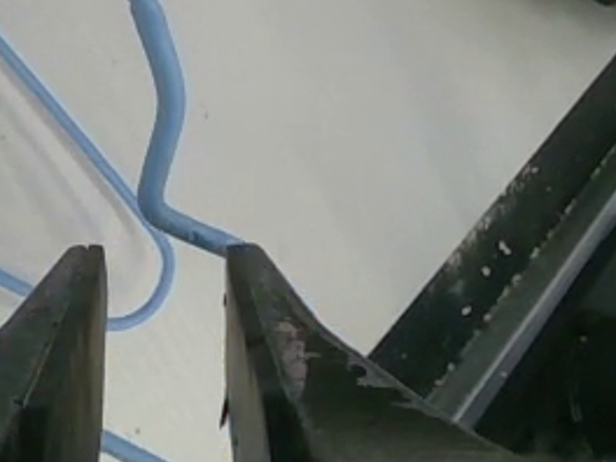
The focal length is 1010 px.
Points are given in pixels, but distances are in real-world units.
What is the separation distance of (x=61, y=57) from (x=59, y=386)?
0.727 ft

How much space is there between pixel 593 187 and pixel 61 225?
1.004 feet

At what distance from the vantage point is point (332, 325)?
0.365m

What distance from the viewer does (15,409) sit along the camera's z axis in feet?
0.281

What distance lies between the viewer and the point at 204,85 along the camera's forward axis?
0.337 m

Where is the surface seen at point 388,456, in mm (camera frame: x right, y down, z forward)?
(6, 16, 77)

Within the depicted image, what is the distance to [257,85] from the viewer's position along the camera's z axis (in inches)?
13.95

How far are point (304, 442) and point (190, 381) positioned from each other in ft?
0.792

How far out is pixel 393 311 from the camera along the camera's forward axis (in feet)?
1.269

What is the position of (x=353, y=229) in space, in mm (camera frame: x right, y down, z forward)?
(15, -1, 378)

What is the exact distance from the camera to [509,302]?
0.452 meters

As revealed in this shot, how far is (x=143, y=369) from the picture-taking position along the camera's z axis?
30.5 centimetres

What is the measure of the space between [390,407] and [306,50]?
0.294 m

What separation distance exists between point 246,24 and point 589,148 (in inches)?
8.99

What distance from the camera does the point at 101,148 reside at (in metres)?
0.305

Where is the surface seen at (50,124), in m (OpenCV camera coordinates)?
(-0.077, -0.032, 0.293)

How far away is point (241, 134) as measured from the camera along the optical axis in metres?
0.345

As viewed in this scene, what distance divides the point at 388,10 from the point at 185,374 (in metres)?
0.178
